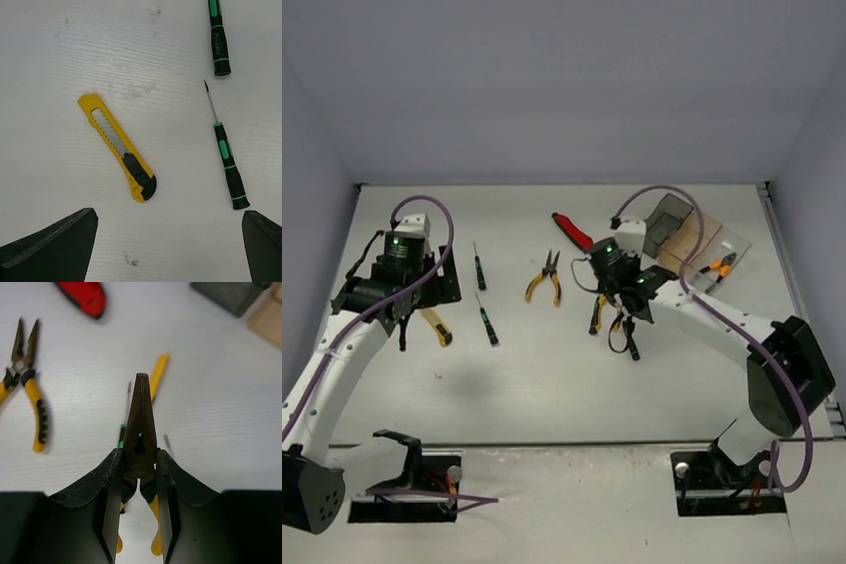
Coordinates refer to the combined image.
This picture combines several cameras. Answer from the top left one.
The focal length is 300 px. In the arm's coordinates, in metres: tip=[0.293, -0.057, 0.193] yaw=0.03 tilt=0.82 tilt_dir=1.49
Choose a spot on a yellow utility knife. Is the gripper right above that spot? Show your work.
Yellow utility knife: at (116, 147)
Spot straight below the gripper: (156, 186)
Offset right in the picture ≈ -0.041 m
Offset up in the picture ≈ 0.041 m
Picture right, in the arm's axes = (cos(yaw), sin(yaw)) = (cos(0.03), sin(0.03)) = (1.000, 0.030)
Picture up, in the arm's axes = (-sin(yaw), cos(yaw)) = (-0.030, 1.000)
Move = offset right · picture right + offset up · picture up = -0.041 · (1.000, 0.030) + 0.041 · (-0.030, 1.000) = (-0.042, 0.040) m
New position = tip + move = (0.293, -0.057) + (-0.042, 0.040) = (0.251, -0.017) m
Length of the move = √((-0.042)² + 0.040²) = 0.058 m
Lined up (within 0.02 m)? 0.058 ≥ 0.02, so no
